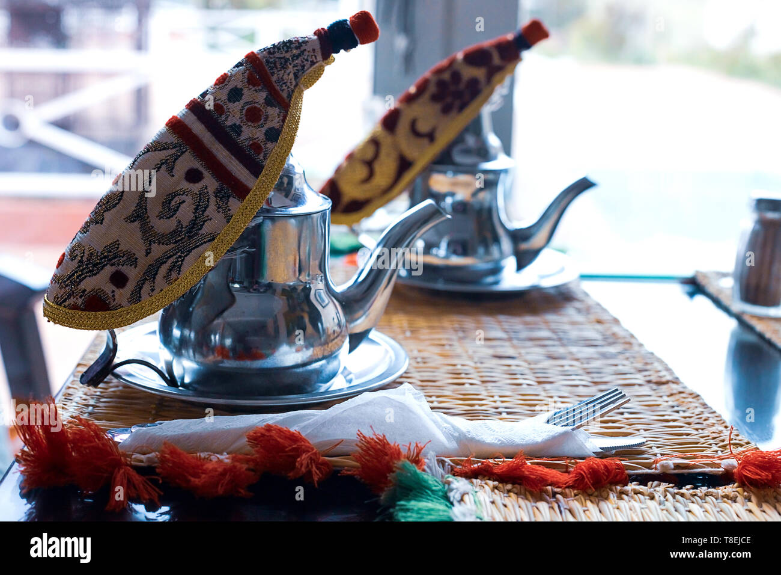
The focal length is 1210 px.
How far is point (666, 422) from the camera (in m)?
0.540
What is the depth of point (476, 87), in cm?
74.5
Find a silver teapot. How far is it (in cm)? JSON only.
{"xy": [282, 301], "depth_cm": 51.8}
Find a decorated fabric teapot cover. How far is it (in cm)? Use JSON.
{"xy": [194, 184], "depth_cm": 49.1}
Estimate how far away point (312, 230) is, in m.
0.530
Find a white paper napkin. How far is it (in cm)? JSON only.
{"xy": [381, 418], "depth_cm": 49.0}
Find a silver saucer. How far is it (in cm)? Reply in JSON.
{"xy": [348, 383], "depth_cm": 54.9}
